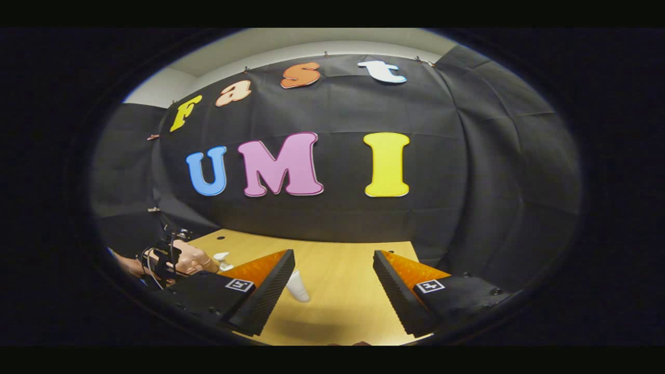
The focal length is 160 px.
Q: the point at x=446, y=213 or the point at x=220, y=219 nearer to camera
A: the point at x=446, y=213
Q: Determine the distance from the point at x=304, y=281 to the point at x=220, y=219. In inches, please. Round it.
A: roughly 28 inches
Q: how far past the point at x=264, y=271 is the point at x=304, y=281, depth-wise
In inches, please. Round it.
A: roughly 14 inches
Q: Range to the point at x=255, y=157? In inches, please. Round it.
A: roughly 24 inches
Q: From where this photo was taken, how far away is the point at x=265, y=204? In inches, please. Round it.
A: roughly 27 inches
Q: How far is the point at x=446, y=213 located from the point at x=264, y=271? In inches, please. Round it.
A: roughly 29 inches
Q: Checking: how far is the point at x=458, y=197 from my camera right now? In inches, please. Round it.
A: roughly 21 inches
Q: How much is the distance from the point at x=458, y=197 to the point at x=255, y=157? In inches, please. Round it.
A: roughly 37 inches
